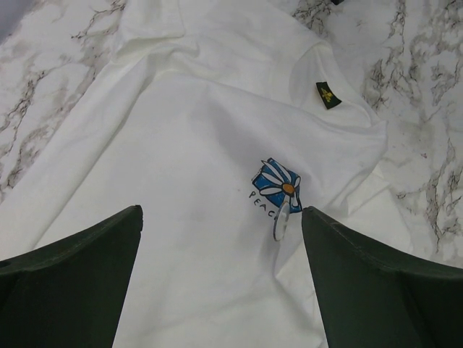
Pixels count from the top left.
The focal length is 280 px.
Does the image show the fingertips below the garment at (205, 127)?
yes

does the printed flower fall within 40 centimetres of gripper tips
yes

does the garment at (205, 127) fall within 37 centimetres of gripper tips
yes

